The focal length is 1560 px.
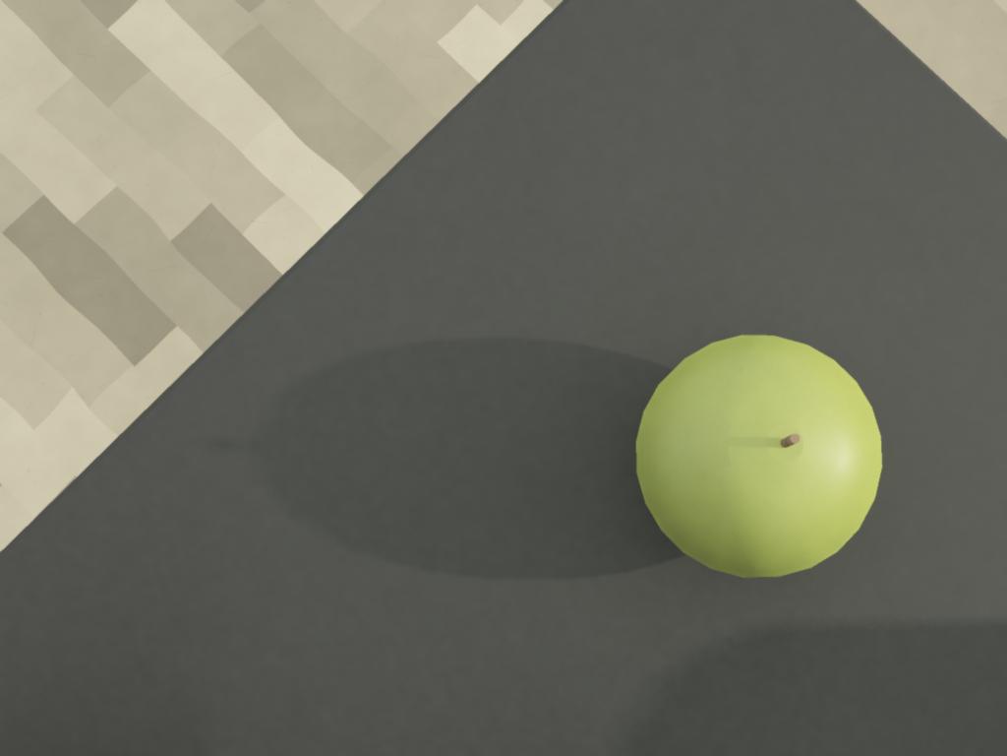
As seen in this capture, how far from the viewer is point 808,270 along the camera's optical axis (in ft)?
1.537

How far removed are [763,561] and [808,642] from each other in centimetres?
5.5

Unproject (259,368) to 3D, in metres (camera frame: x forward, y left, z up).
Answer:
(0.452, 0.071, 0.003)

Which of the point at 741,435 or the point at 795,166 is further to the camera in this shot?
the point at 795,166

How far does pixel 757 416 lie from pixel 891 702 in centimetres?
10.8

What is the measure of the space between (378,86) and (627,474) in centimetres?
88.7

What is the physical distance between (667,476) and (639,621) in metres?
0.059

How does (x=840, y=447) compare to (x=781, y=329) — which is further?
(x=781, y=329)

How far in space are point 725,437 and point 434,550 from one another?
0.097 metres

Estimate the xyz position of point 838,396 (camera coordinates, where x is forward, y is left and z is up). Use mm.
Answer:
(406, -87, -5)

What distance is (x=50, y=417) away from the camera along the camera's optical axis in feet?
4.027

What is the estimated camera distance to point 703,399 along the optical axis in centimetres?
40.5

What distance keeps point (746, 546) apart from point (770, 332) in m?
0.085

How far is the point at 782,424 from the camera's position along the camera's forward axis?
1.306 feet

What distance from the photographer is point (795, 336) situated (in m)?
0.465

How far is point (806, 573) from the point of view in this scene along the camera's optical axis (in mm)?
454

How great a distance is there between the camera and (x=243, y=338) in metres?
0.453

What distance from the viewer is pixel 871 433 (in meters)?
0.410

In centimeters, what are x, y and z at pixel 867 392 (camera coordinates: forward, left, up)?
(46.4, -10.8, -0.4)

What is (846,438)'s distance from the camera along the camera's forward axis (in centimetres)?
40.2

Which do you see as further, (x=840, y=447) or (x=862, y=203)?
(x=862, y=203)
